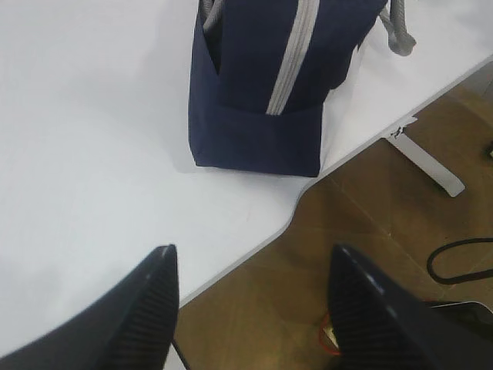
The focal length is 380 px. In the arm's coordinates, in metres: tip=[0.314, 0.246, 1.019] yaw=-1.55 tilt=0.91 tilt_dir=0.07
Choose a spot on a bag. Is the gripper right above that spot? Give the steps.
Bag: pixel (269, 58)
Going straight down, the gripper lands at: (268, 359)
Gap right in the image ≈ 0.008 m
Gap up in the image ≈ 0.195 m
Image right, in the arm's axes = (cos(yaw), sin(yaw)) = (cos(-1.55), sin(-1.55)) = (0.021, -1.000)
Image up, in the arm's axes = (-sin(yaw), cos(yaw)) = (1.000, 0.021)
Move = gap right * image right + gap up * image up = 0.008 * (0.021, -1.000) + 0.195 * (1.000, 0.021) = (0.195, -0.004) m
New position = tip + move = (0.314, 0.246) + (0.195, -0.004) = (0.509, 0.242) m
Distance to move = sqrt(0.195^2 + (-0.004)^2) = 0.195 m
Lined up (within 0.02 m)? 0.195 >= 0.02, so no
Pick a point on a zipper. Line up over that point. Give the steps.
Zipper: pixel (302, 31)
Going straight down, the gripper lands at: (268, 359)
Gap right in the image ≈ 0.032 m
Gap up in the image ≈ 0.202 m
Image right, in the arm's axes = (cos(yaw), sin(yaw)) = (cos(-1.55), sin(-1.55)) = (0.021, -1.000)
Image up, in the arm's axes = (-sin(yaw), cos(yaw)) = (1.000, 0.021)
Move = gap right * image right + gap up * image up = 0.032 * (0.021, -1.000) + 0.202 * (1.000, 0.021) = (0.203, -0.028) m
New position = tip + move = (0.314, 0.246) + (0.203, -0.028) = (0.517, 0.218) m
Distance to move = sqrt(0.203^2 + (-0.028)^2) = 0.205 m
Lined up before moving (within 0.02 m)? 0.205 >= 0.02, so no
